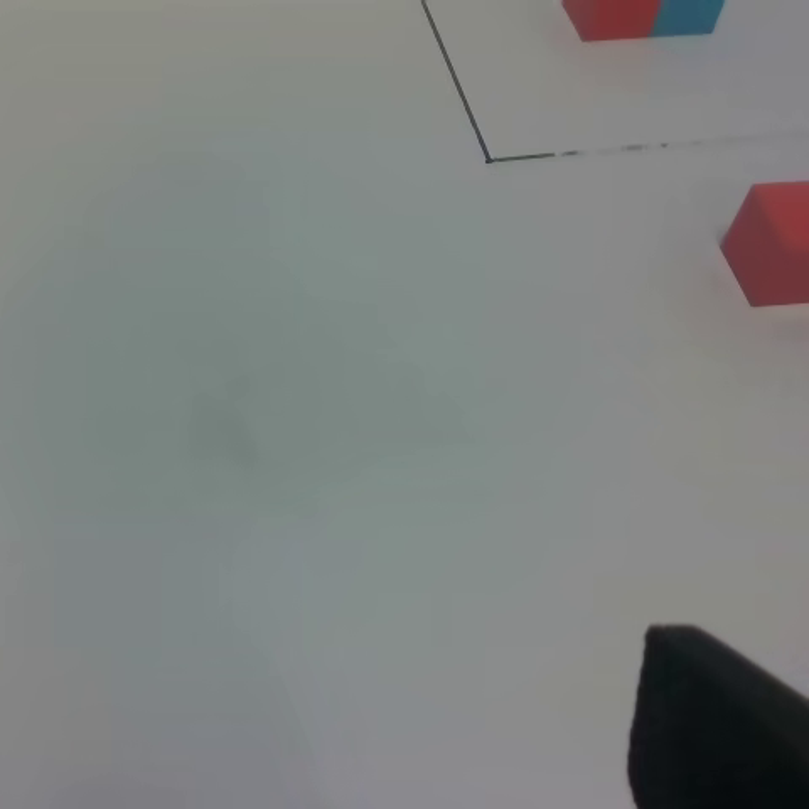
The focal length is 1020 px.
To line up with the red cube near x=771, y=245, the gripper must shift right.
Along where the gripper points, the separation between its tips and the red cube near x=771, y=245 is 34.3cm.
